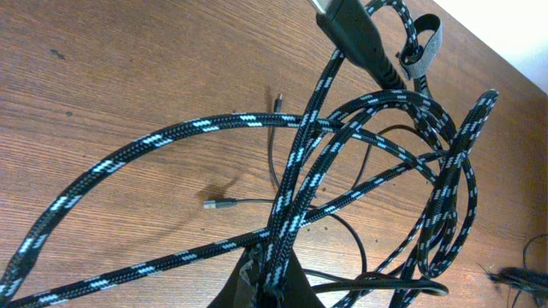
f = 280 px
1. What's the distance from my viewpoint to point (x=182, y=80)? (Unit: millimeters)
It's roughly 293 millimeters from the lens.
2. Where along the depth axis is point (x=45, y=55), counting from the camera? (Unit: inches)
The depth is 9.4 inches.
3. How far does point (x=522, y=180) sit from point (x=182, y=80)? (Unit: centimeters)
It's about 80.4 centimeters.
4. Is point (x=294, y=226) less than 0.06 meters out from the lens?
No
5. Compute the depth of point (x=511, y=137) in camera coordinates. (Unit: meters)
Estimated at 0.655 meters.
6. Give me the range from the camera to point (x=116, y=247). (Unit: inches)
Looks like 10.0 inches.
